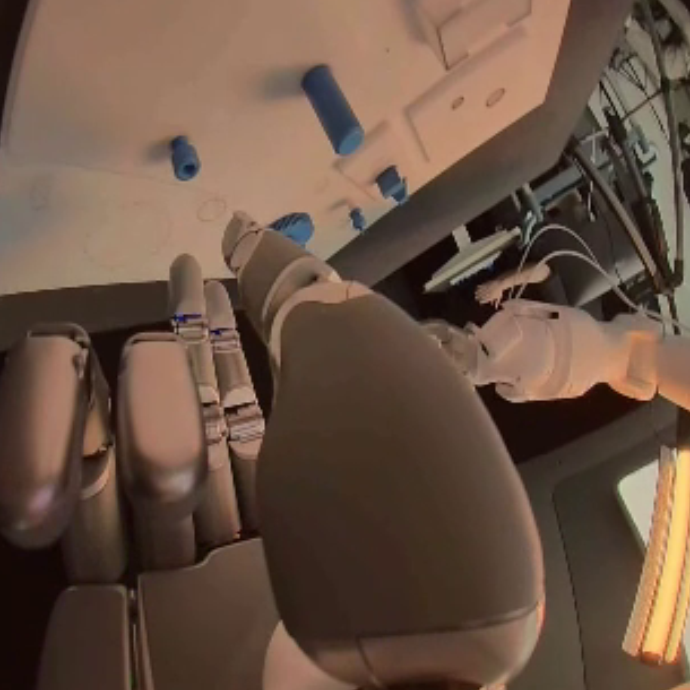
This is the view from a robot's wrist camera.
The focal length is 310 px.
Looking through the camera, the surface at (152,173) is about 13.5cm away.
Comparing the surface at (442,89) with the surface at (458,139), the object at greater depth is the surface at (458,139).
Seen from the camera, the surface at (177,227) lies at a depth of 19.0cm.
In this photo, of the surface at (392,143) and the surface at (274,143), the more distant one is the surface at (392,143).
